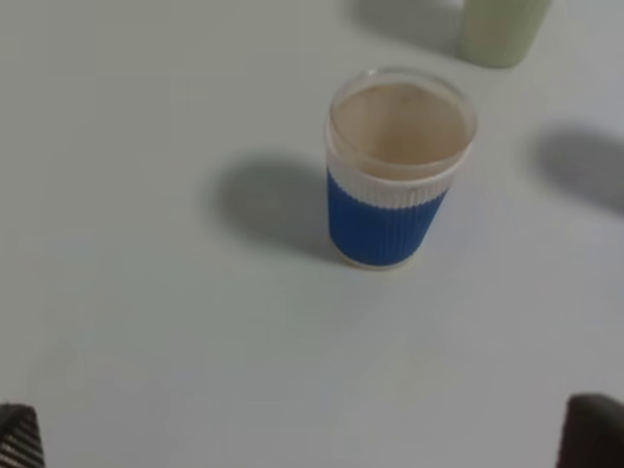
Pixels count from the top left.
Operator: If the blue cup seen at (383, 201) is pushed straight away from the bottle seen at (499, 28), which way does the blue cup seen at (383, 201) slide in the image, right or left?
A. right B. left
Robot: B. left
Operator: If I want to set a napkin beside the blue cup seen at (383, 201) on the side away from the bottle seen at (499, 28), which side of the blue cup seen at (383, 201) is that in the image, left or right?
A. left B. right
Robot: A. left
